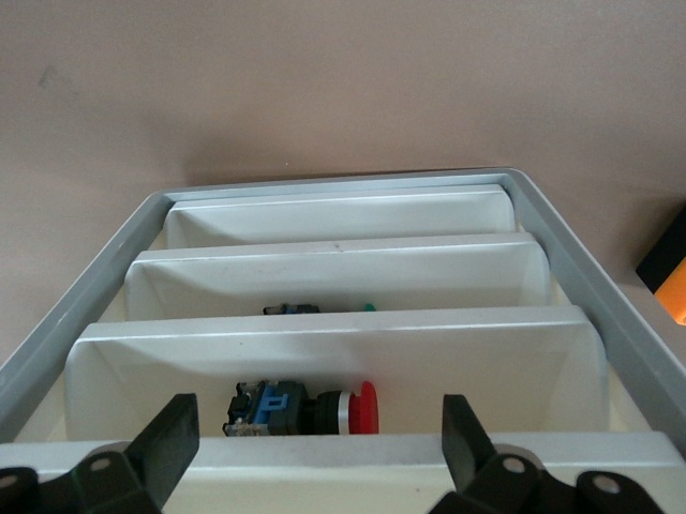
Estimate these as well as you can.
* **depth reading for the spot at pixel x=639, y=269 (cm):** 35.5
* **range to the spot at pixel x=265, y=307 (cm):** 29.0
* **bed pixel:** not in frame
